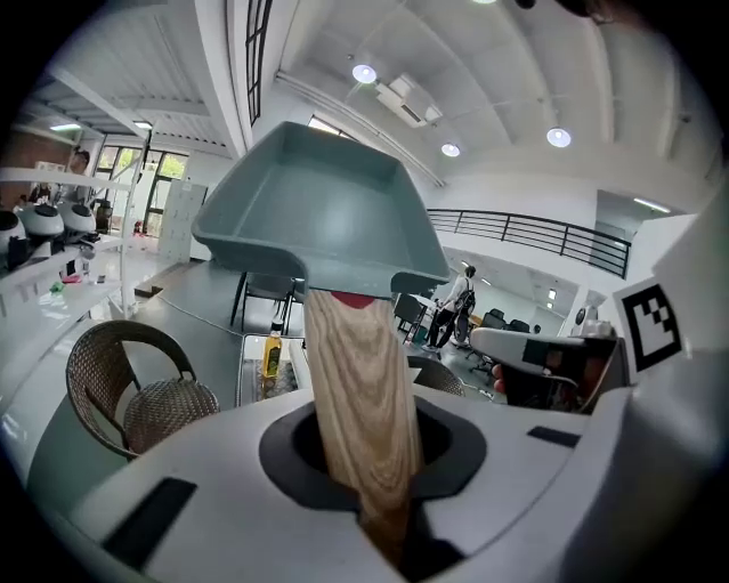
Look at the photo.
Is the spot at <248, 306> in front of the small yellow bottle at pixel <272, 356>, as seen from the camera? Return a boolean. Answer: false
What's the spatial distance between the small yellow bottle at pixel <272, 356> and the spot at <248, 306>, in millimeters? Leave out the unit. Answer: 2085
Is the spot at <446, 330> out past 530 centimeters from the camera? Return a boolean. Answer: false
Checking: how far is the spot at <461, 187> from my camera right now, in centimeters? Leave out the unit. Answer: 463.2
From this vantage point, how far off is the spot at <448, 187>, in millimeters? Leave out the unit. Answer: 5017
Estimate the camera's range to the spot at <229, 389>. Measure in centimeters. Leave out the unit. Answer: 92.0
